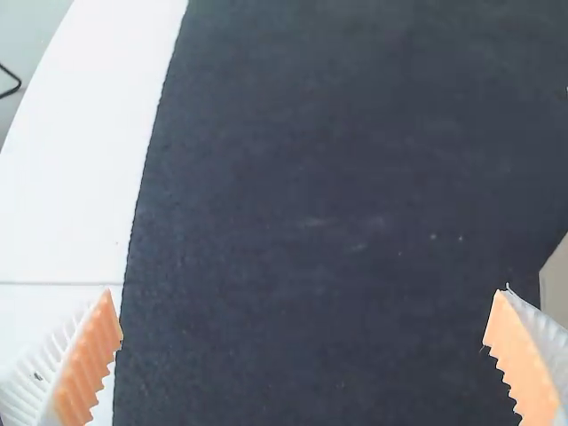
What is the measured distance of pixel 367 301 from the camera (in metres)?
0.410

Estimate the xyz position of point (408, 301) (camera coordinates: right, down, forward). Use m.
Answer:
(0.087, 0.068, 0.406)

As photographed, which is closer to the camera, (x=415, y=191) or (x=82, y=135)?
(x=415, y=191)

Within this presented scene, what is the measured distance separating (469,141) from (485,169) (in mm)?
38

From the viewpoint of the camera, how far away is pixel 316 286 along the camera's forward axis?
420mm

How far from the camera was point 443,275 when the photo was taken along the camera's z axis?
415 millimetres

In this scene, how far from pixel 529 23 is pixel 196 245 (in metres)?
0.550

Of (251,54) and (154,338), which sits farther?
(251,54)

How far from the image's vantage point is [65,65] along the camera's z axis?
0.641 m

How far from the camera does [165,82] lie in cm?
56.7

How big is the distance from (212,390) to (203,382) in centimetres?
1.1

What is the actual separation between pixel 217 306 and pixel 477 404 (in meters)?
0.238

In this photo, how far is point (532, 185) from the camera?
1.491 feet

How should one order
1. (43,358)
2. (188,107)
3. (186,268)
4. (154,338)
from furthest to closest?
1. (188,107)
2. (186,268)
3. (154,338)
4. (43,358)

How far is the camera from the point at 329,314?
406mm

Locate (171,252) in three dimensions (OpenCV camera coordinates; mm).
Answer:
(-126, 29, 446)

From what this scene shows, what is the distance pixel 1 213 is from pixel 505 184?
0.592 meters

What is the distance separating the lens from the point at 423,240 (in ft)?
1.422

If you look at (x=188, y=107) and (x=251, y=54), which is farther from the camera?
(x=251, y=54)

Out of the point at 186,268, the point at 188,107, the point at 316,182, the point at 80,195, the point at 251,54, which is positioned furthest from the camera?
the point at 251,54

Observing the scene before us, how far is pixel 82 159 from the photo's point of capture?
20.97 inches

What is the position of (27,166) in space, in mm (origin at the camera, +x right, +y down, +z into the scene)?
(-366, -73, 542)

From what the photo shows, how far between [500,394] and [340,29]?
47.3 cm
